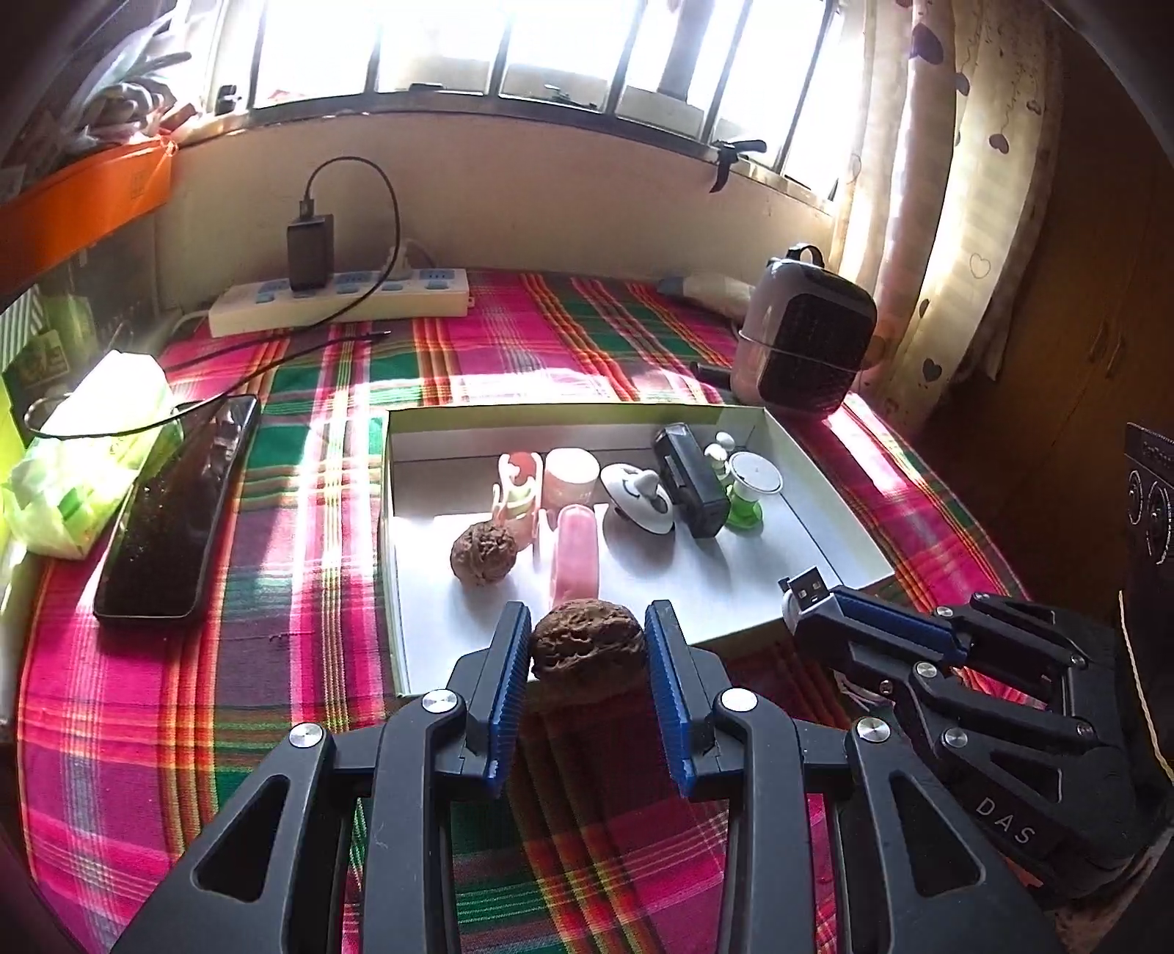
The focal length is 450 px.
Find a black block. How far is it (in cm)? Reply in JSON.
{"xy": [690, 481], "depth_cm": 23.5}
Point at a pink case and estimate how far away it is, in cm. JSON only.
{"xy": [577, 551], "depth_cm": 18.5}
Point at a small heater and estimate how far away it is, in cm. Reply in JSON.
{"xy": [808, 338], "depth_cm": 31.0}
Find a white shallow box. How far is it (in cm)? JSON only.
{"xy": [801, 484], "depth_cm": 26.7}
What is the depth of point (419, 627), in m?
0.17
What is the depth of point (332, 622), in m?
0.16
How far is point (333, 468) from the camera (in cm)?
21.9
